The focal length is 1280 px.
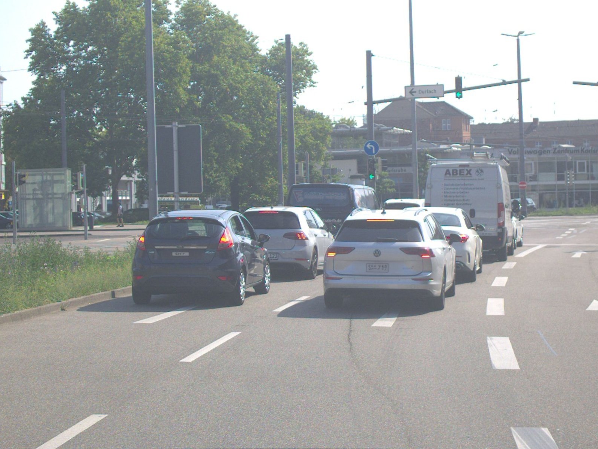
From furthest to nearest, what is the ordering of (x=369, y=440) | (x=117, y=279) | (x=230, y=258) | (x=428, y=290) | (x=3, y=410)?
(x=117, y=279)
(x=230, y=258)
(x=428, y=290)
(x=3, y=410)
(x=369, y=440)

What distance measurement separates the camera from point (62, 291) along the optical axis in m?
19.0

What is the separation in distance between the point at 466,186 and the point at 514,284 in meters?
8.39

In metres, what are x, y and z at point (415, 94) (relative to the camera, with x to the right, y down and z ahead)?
(4.43, -4.90, 48.75)

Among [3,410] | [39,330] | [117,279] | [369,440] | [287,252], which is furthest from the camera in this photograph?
[287,252]

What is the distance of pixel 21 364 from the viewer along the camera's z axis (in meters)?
12.0

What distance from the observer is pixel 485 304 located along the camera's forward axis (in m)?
19.6

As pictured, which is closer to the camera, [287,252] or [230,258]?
[230,258]

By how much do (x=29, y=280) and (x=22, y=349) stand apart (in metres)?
5.91

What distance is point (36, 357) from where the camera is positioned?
1249 cm

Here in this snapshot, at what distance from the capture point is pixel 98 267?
22.8 meters

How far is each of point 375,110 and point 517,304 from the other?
98.3ft

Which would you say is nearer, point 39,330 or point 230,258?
point 39,330

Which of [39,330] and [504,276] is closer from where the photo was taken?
[39,330]

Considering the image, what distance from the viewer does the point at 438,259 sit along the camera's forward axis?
17724mm

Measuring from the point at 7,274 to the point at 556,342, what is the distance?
7715mm

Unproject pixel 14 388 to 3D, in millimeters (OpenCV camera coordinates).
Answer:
(-2367, 1348, 10607)

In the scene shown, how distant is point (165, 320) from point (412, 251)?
3563 mm

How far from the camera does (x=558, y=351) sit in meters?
13.6

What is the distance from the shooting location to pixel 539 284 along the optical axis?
24031mm

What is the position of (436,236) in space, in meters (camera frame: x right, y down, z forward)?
(1.95, 0.17, 18.19)

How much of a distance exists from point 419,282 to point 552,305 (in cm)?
301

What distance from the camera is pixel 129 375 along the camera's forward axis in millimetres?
11356
